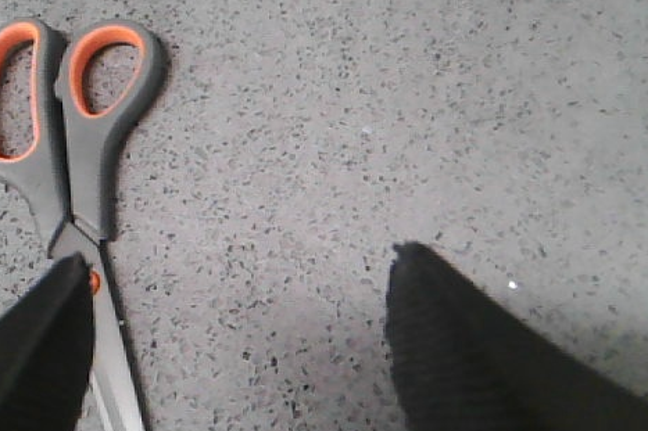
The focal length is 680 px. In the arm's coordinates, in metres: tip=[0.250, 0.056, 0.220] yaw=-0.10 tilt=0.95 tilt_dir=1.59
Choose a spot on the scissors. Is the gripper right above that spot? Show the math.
Scissors: pixel (65, 175)
Going straight down, the gripper lands at: (311, 413)
Offset right in the image: about -0.082 m
Offset up in the image: about 0.083 m
Image right, in the arm's axes = (cos(yaw), sin(yaw)) = (cos(-0.10), sin(-0.10)) = (0.995, -0.100)
Image up, in the arm's axes = (-sin(yaw), cos(yaw)) = (0.100, 0.995)
Move = offset right * image right + offset up * image up = -0.082 * (0.995, -0.100) + 0.083 * (0.100, 0.995) = (-0.073, 0.091) m
Target = tip + move = (0.250, 0.056) + (-0.073, 0.091) = (0.177, 0.147) m
Length of the move = sqrt((-0.073)^2 + 0.091^2) = 0.117 m
Lined up (within 0.02 m)? 0.117 >= 0.02, so no
